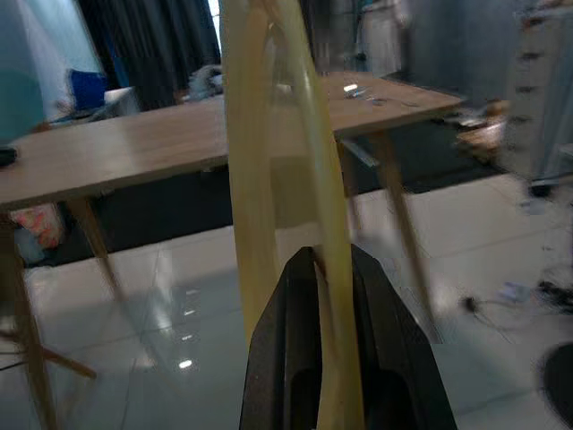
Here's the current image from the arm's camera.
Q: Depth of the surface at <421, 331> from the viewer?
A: 0.072 metres
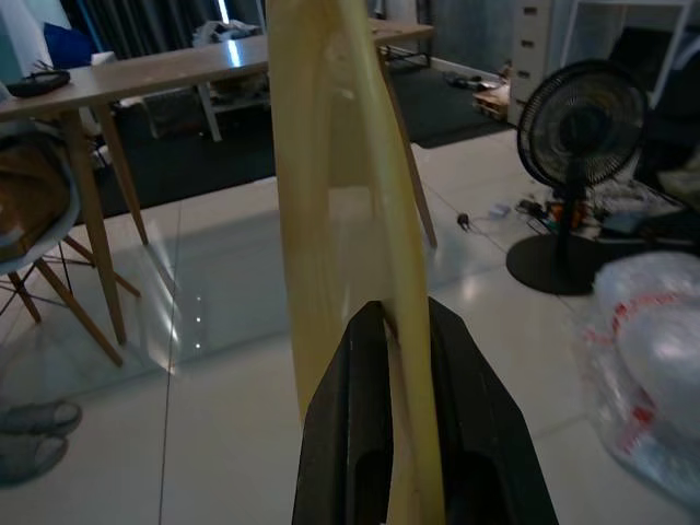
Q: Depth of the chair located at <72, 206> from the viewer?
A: 1.132 metres
